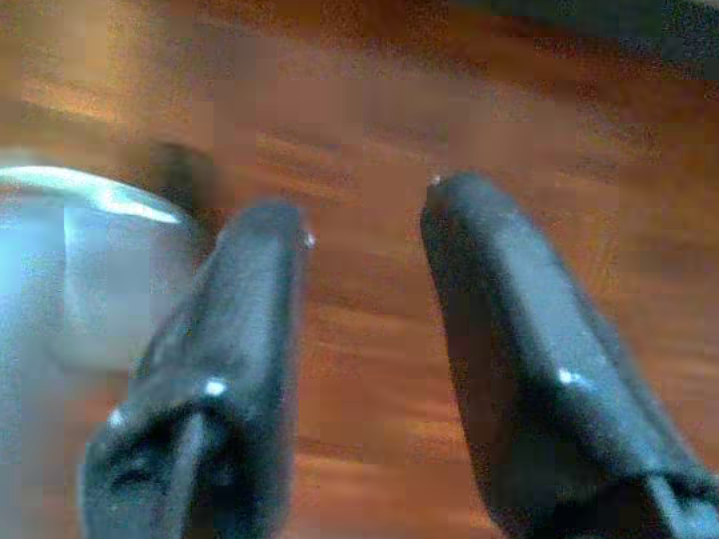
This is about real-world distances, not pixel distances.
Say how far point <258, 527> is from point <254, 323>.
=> 28 millimetres
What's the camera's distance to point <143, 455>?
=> 63 millimetres
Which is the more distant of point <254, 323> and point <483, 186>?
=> point <483, 186>
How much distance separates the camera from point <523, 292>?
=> 62 millimetres
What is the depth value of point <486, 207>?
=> 76 millimetres
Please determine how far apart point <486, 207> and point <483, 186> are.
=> 8 millimetres
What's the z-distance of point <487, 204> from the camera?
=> 76 millimetres
